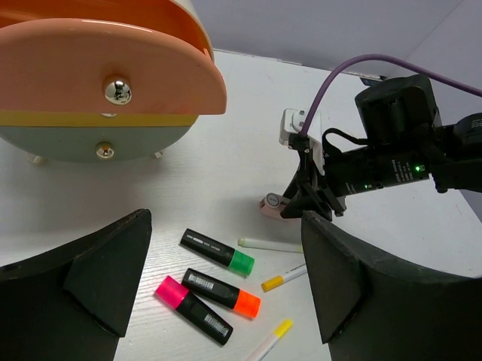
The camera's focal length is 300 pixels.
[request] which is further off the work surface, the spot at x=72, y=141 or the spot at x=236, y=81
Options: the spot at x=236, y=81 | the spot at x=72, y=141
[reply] the spot at x=72, y=141
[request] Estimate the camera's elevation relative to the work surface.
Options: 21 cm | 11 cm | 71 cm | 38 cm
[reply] 38 cm
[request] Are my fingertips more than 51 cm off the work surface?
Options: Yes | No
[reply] No
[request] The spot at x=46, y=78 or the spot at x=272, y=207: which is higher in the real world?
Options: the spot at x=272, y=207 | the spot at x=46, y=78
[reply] the spot at x=46, y=78
